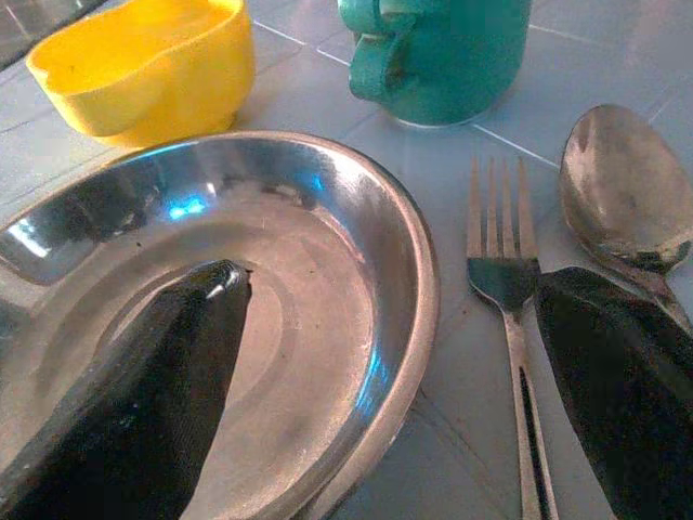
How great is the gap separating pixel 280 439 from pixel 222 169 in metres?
0.111

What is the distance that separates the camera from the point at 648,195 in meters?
0.141

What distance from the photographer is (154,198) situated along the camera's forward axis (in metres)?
0.187

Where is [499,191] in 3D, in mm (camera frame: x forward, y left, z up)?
(171, -60, 25)

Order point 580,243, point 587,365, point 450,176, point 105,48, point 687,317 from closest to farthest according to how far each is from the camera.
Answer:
1. point 587,365
2. point 687,317
3. point 580,243
4. point 450,176
5. point 105,48

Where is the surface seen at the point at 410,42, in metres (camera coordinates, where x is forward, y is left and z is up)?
(0.172, -0.026, 0.084)

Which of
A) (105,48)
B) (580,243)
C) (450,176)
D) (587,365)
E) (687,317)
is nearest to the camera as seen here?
(587,365)

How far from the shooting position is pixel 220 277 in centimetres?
8.7

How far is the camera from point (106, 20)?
9.55 inches

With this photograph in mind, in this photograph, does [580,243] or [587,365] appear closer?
[587,365]

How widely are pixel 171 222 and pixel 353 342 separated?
0.102m

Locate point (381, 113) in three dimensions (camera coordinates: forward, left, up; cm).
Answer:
(23.0, -1.9, 7.4)

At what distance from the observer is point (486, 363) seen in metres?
0.126

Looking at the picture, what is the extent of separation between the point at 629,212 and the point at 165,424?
0.146 metres

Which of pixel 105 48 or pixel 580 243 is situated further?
pixel 105 48

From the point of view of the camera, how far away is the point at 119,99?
0.179m

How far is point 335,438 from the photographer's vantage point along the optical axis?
0.386 feet

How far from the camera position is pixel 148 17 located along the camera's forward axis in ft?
0.837

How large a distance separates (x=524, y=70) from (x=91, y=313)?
238 millimetres

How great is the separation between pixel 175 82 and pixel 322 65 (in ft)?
0.412

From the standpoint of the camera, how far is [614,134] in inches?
6.21

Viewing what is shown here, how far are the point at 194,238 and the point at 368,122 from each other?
0.106 m

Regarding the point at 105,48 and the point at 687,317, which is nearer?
the point at 687,317
